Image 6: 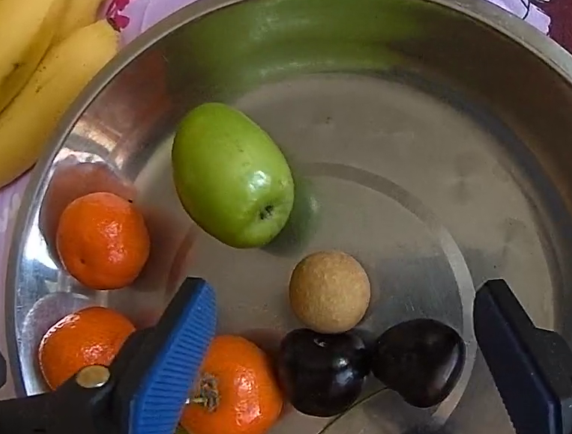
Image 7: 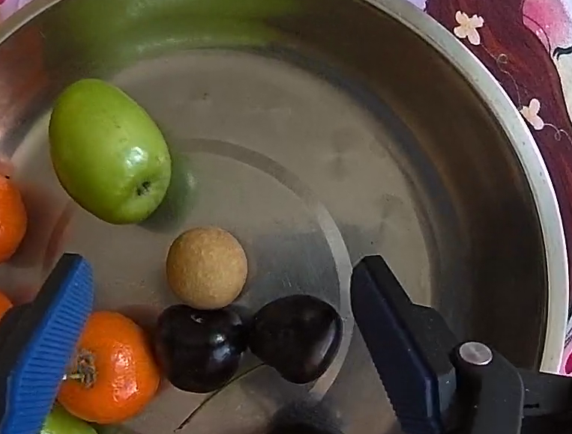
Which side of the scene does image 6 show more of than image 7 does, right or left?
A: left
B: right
A
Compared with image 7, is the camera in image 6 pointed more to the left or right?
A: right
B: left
B
